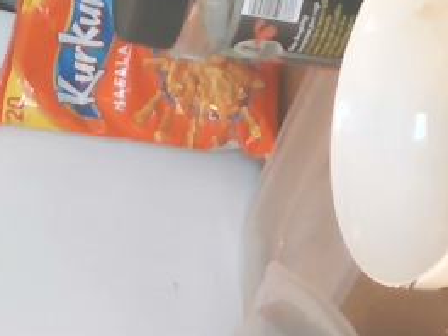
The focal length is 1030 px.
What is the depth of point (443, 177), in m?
0.446
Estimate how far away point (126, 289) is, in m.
0.705
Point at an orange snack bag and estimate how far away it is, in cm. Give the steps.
Position in the image: (72, 77)
Opposite edges: (13, 35), (277, 104)
Apparent size = sqrt((277 - 13)**2 + (104 - 35)**2) = 273 px
Actual size ~ 19.1 cm
Distance = focal length * actual size / apparent size = 1030 * 19.1 / 273 = 72.1 cm
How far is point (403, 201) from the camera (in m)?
0.443
